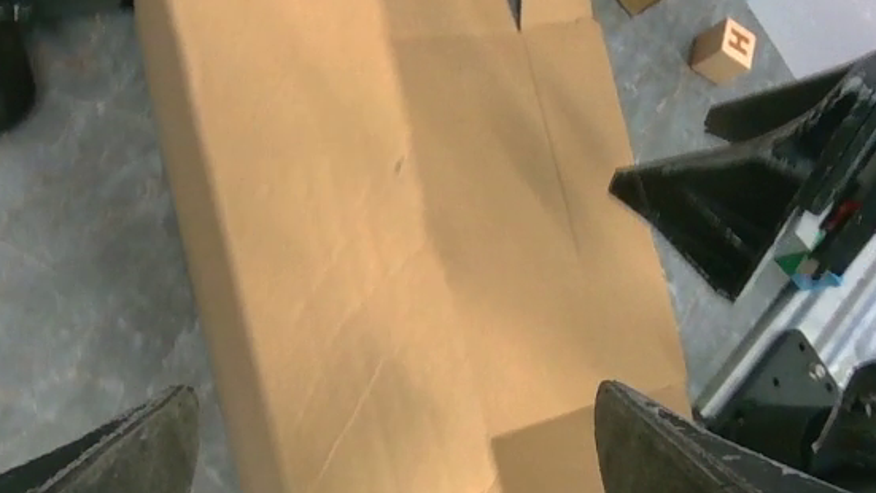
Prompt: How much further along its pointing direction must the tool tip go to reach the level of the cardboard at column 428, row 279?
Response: Something like 5.2 cm.

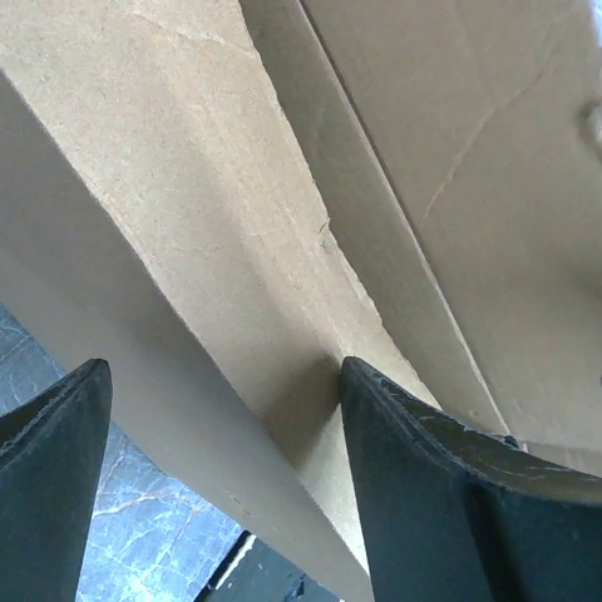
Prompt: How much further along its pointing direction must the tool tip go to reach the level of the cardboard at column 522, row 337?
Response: Something like 2.6 cm.

